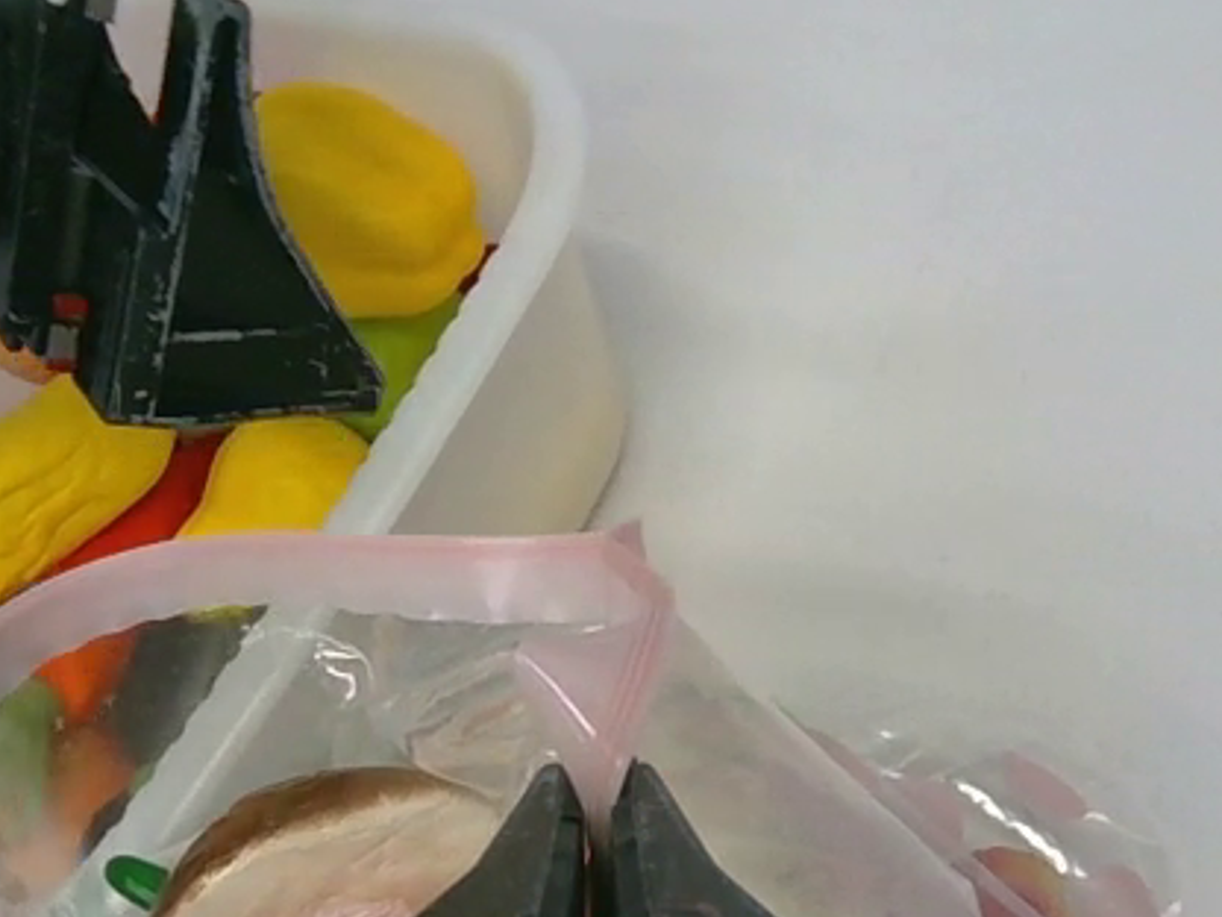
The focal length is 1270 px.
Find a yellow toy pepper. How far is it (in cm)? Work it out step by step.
Position in the image: (368, 174)
Edge pixels: (339, 86), (415, 312)
Size in the image = √((415 - 339)² + (312 - 86)²) = 238 px
Actual size ≈ 7.9 cm
Distance from the camera = focal length × actual size / size in the image = 1270 × 7.9 / 238 = 42.2 cm
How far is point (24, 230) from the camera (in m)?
0.30
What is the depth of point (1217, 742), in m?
0.37
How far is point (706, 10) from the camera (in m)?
0.57
